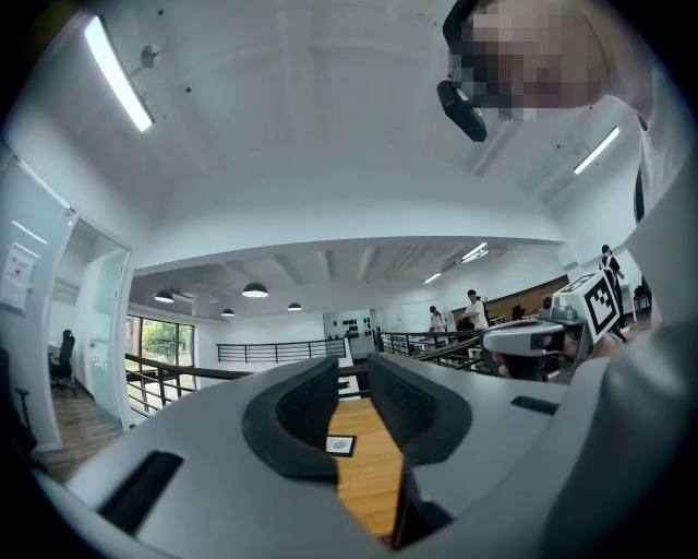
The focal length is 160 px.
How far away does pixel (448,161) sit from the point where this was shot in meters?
Roughly 2.29 meters from the viewpoint.

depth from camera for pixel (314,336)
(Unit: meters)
That's 7.12 meters.

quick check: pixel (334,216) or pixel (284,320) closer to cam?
That would be pixel (334,216).

